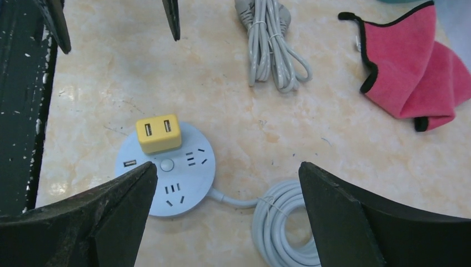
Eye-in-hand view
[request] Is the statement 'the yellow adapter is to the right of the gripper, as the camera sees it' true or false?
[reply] False.
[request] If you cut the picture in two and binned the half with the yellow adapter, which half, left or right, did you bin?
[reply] Left.
